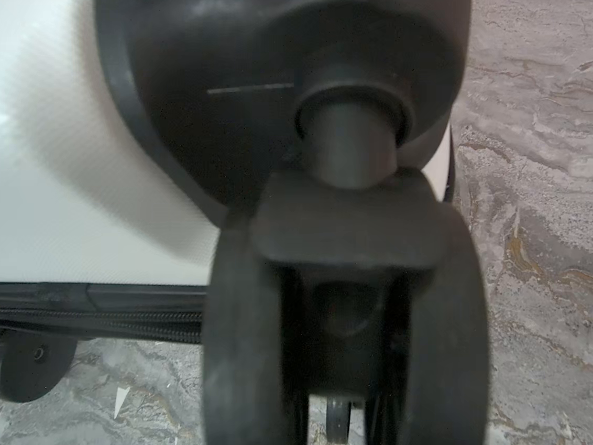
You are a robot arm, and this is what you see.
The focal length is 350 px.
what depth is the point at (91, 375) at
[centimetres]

29.4 centimetres.

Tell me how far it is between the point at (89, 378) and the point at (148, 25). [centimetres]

30.2 centimetres.

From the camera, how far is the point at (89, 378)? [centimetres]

29.4 centimetres.

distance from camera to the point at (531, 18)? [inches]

11.4 inches.

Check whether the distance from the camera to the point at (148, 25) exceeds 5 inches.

No.

